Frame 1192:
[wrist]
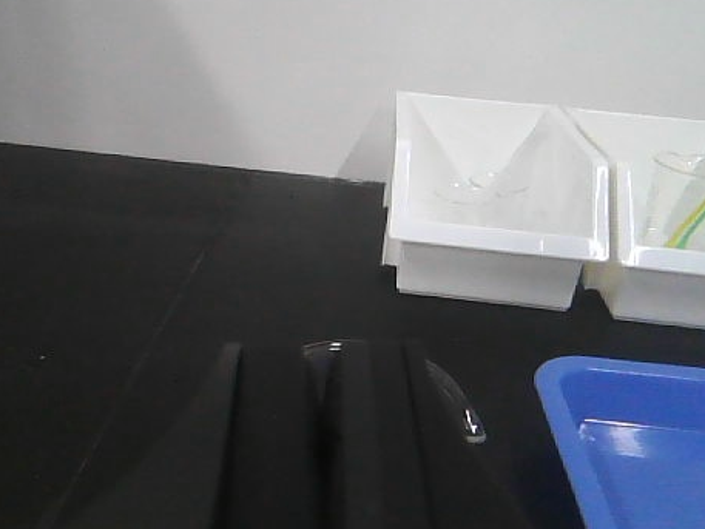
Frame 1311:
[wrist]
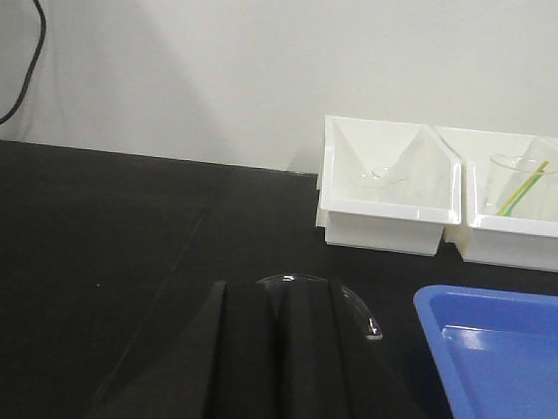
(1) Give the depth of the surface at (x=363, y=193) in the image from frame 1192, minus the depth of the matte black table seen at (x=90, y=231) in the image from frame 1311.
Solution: 21.8 centimeters
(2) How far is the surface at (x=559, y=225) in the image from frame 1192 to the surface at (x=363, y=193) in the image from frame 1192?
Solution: about 24.8 centimeters
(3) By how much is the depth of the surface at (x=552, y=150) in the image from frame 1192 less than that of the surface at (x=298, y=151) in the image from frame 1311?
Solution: 15.6 centimeters
